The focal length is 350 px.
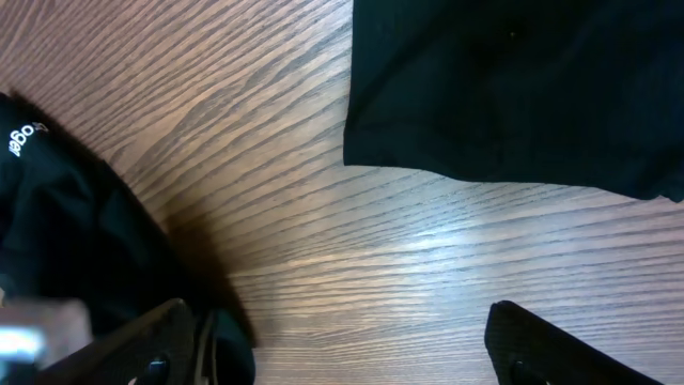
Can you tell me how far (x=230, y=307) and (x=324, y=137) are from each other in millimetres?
191

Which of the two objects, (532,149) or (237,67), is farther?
(237,67)

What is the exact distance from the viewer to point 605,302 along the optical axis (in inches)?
7.40

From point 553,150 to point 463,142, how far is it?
38 millimetres

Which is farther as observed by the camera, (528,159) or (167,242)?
(167,242)

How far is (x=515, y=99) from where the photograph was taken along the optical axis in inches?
5.59

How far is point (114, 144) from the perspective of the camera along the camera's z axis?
0.23 metres

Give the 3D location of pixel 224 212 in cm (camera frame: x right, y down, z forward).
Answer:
(-7.8, 1.5, 23.7)

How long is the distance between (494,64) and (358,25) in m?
0.06

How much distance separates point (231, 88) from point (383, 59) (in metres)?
0.08

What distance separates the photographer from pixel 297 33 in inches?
6.31

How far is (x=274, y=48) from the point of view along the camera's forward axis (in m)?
0.17

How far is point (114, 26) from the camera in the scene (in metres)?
0.18

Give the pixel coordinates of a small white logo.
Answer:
(15, 143)

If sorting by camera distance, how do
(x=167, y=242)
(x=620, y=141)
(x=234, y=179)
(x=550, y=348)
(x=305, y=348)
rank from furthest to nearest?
(x=305, y=348) > (x=167, y=242) > (x=234, y=179) > (x=620, y=141) > (x=550, y=348)

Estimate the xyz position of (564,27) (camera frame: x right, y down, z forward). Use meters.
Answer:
(0.083, -0.060, 0.125)

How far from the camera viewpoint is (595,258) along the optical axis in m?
0.18

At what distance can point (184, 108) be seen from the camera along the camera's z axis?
20.1 centimetres
